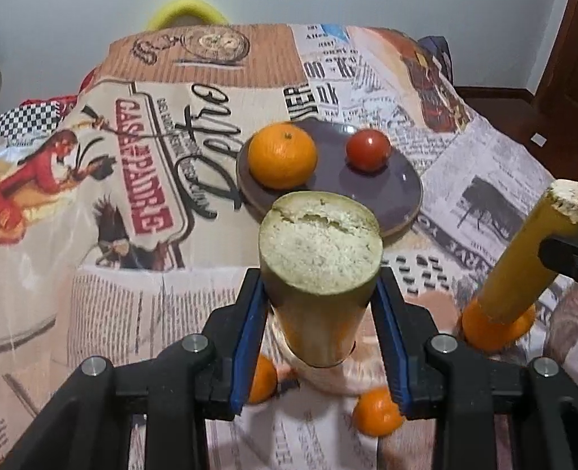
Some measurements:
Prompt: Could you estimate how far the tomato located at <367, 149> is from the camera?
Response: 0.352 meters.

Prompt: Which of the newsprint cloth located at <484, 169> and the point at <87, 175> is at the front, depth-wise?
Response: The point at <87, 175>.

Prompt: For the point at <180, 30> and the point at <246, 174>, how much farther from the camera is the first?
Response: 0.220 meters.

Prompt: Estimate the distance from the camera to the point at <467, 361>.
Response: 0.070 meters.

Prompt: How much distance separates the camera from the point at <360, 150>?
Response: 0.354 meters.

